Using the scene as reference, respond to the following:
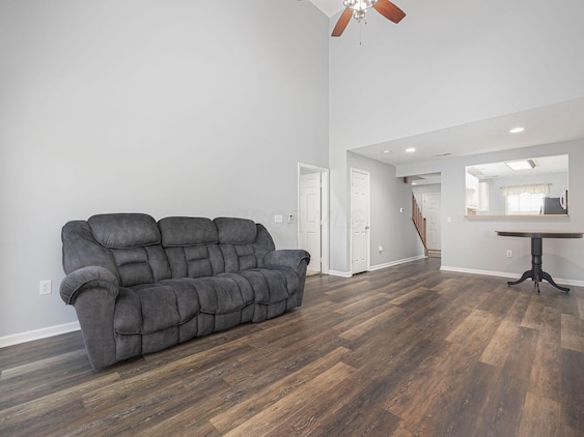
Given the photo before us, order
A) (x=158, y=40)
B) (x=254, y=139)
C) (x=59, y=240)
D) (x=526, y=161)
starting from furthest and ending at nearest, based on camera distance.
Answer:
1. (x=526, y=161)
2. (x=254, y=139)
3. (x=158, y=40)
4. (x=59, y=240)

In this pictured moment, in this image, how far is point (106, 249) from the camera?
256 centimetres

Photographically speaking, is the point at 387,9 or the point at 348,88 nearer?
the point at 387,9

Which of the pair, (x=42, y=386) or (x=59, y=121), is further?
(x=59, y=121)

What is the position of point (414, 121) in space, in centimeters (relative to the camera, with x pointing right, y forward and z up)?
(180, 418, 142)

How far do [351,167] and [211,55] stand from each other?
2.88m

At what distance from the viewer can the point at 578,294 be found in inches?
151

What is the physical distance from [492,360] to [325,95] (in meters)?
4.81

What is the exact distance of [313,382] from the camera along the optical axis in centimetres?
179

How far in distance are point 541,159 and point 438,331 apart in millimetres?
4330

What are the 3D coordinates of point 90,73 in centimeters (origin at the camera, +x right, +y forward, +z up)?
(-197, 285, 143)

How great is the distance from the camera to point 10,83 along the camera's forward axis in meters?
2.47

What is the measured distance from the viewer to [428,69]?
4.06m

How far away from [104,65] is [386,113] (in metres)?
3.75

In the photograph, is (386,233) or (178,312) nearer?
(178,312)

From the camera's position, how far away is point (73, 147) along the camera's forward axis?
275 cm

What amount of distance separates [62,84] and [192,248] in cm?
193

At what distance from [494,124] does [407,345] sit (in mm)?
3181

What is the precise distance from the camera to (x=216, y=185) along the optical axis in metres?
3.78

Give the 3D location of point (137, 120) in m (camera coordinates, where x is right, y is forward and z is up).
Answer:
(-1.67, 3.14, 1.06)

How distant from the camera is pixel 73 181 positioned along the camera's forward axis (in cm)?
275

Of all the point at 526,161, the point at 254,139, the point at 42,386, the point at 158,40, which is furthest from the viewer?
the point at 526,161

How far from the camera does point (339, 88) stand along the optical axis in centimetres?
530
